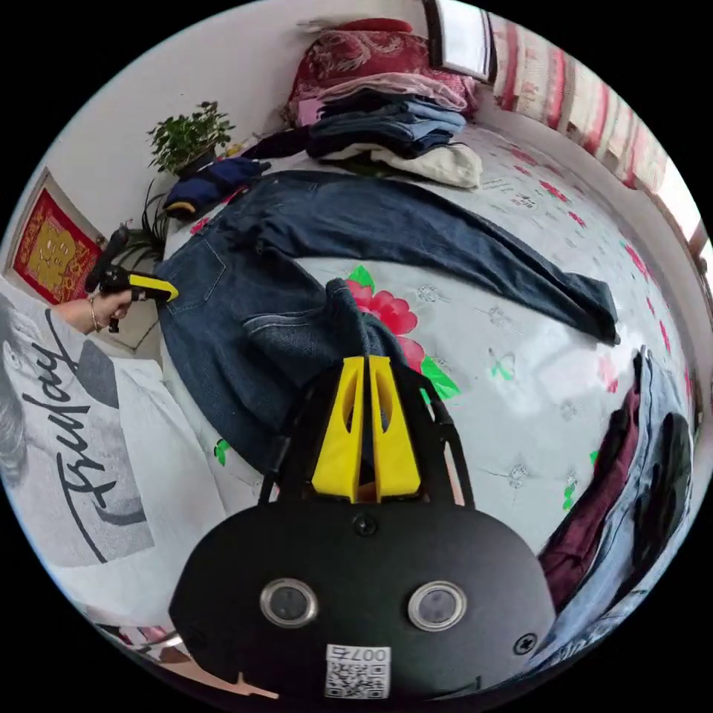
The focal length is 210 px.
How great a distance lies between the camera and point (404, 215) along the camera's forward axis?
15.53 inches

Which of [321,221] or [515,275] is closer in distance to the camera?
[515,275]

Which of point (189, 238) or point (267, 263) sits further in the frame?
point (189, 238)

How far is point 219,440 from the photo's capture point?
285 mm

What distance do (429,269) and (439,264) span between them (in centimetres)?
2.0

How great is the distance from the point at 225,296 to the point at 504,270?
22.46 inches

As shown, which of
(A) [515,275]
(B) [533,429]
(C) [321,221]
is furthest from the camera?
(C) [321,221]

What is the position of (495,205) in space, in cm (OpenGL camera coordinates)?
(38.7, 44.5, -41.0)

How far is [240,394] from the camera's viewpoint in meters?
0.290

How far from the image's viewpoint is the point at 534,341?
292mm

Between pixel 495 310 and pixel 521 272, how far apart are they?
11.8 centimetres

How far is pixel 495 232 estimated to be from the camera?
34.9cm

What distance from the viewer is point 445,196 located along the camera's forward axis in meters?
0.426

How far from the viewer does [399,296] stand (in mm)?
339

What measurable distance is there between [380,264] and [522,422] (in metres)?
0.364

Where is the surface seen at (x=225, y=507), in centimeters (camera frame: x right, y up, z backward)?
(-21.5, -23.4, -24.9)

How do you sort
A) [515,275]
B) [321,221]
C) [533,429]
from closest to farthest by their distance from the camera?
[533,429]
[515,275]
[321,221]

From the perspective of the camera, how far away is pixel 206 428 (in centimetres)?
29.3

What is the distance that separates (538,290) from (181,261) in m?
0.864

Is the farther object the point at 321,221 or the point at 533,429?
the point at 321,221

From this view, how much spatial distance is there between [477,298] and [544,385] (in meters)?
0.192

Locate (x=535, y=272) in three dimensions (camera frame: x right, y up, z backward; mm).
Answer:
(361, 183, -307)

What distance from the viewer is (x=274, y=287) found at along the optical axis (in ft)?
1.183
